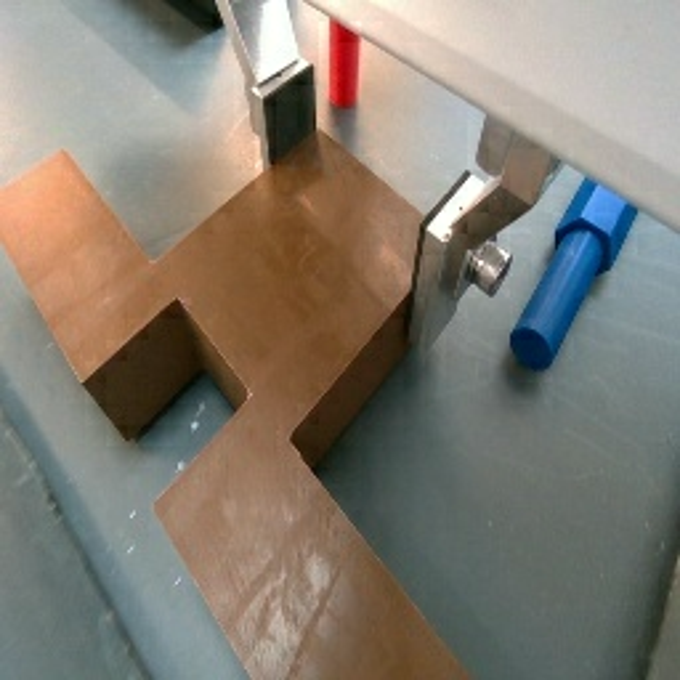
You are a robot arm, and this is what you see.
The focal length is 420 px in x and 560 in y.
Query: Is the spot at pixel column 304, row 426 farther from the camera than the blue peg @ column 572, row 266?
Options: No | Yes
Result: No
